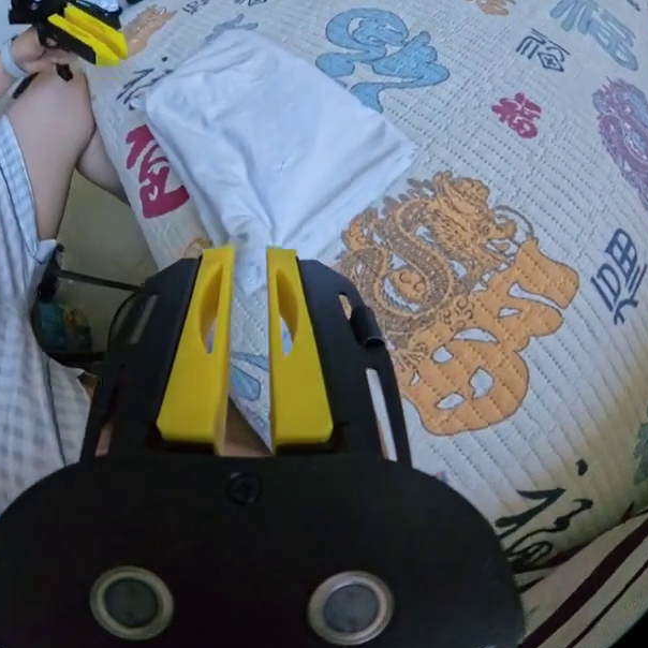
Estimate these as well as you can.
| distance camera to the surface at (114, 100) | 25.9cm |
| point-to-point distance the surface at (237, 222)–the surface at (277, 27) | 25.0cm |
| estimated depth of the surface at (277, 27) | 22.1cm |
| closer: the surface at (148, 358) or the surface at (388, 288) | the surface at (148, 358) |
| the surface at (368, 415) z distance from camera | 7.1cm |
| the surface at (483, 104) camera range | 18.9cm |
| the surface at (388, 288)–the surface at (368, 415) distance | 14.3cm |
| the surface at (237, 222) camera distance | 20.0cm |
